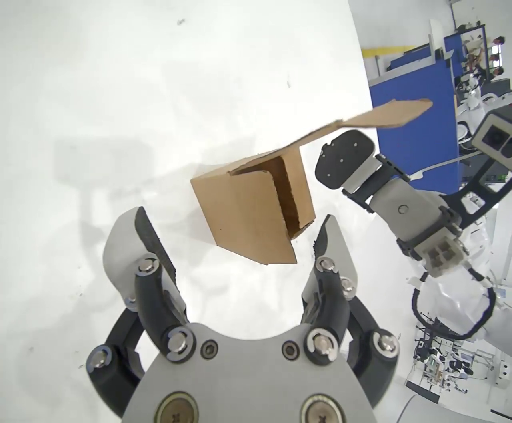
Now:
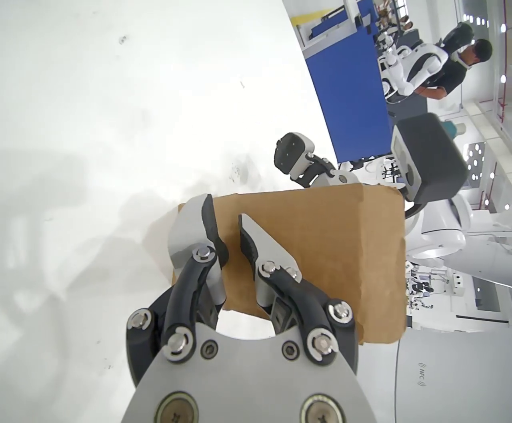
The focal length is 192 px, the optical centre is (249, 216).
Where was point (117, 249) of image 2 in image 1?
[122, 192]
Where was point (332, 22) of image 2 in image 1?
[413, 57]
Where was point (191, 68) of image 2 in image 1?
[238, 58]
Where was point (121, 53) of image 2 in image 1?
[176, 31]
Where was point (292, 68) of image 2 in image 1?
[350, 82]
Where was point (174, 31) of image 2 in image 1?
[230, 23]
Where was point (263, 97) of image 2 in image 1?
[309, 100]
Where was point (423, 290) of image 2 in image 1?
[461, 370]
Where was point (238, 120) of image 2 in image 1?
[275, 115]
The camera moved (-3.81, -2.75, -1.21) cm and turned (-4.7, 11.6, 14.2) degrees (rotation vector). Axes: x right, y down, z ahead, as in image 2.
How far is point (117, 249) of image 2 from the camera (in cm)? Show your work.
In image 1: (122, 192)
Lens distortion: small
Corrected for the turn = (122, 192) rotated by (4.7, -11.6, -14.2) degrees = (51, 214)
Parallax in x = 51 - 117 = -66 px
Pixels from centre = 51 - 249 = -198 px
Depth = (focal length * move right - pixels from centre * move ahead) / parallax = (192 * (-3.81) - (-198) * (-1.21)) / (-66) = (-731.52 - 239.58) / (-66) = -971.1 / (-66) = 14.7 cm
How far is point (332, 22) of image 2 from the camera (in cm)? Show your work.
In image 1: (413, 57)
Lens distortion: too large to triangulate
Depth by eye ≈ 217.4 cm
